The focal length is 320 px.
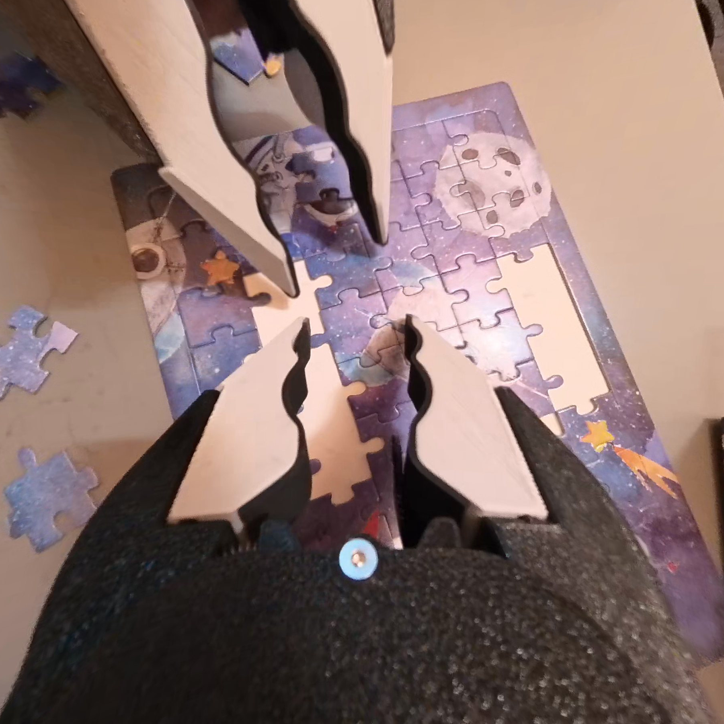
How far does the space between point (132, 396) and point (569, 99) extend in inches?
10.77

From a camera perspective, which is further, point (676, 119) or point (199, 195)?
point (676, 119)

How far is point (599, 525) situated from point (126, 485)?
9.3 cm

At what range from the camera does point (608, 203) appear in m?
0.171

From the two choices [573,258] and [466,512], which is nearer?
[466,512]

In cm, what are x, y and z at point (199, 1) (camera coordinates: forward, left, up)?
(10.3, 5.4, 11.9)

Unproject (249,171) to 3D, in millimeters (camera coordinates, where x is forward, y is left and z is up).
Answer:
(102, 36, 61)

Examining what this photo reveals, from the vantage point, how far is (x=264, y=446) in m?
0.077

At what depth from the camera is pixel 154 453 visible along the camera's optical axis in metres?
0.075

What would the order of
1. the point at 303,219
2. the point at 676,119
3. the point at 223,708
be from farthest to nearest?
the point at 676,119, the point at 303,219, the point at 223,708

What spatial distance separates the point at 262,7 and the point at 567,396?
193mm

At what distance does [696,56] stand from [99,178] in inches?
13.35

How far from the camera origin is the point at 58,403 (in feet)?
0.464

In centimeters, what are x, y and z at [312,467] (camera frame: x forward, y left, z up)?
(14.5, 2.2, -4.6)

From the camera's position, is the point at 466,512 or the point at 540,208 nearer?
the point at 466,512

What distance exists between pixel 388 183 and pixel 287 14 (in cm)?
5.7

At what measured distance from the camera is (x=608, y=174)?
0.173 meters

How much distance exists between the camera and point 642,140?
17.7 centimetres

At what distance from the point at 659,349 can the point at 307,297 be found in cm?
17.8

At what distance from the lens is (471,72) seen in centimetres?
17.5

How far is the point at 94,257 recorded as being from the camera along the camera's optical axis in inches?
5.90

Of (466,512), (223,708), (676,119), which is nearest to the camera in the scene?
(223,708)

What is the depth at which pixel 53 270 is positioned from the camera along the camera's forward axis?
0.148 metres
